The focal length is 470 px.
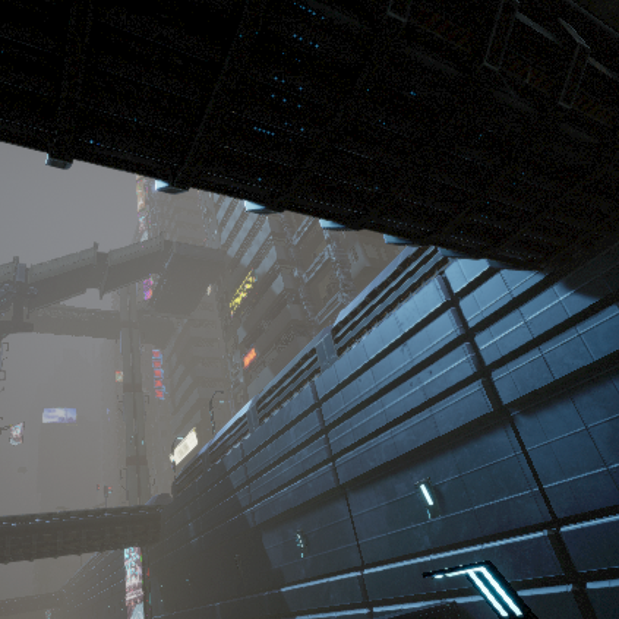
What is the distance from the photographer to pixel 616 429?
27.9ft

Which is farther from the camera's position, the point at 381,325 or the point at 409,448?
the point at 381,325

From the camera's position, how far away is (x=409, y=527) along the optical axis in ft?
38.9

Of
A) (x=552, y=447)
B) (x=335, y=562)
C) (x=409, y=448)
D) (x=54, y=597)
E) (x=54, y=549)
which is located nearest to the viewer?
(x=552, y=447)

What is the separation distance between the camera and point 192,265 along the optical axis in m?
48.8

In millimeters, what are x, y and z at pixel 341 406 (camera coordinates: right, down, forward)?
(936, 3009, 14402)

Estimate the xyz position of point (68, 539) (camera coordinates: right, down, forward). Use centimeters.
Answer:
(-1412, 1341, 2480)

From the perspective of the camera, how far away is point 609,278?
8.82 metres

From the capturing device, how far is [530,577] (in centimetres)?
901

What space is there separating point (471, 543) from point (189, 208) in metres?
71.8

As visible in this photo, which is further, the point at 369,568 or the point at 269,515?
the point at 269,515

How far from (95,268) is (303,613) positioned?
37.7 metres

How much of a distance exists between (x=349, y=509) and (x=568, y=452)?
22.5ft

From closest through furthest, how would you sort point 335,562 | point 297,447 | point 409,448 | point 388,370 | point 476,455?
point 476,455, point 409,448, point 388,370, point 335,562, point 297,447

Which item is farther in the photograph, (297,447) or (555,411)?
(297,447)

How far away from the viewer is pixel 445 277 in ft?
39.7

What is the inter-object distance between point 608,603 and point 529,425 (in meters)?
3.19

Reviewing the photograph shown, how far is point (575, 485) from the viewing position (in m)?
8.87

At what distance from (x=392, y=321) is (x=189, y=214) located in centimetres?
6749

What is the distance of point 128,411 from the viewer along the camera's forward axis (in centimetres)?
5166

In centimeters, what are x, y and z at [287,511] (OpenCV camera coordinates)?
(-82, 728, 1622)

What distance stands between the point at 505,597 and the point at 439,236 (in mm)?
5000

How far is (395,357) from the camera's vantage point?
503 inches
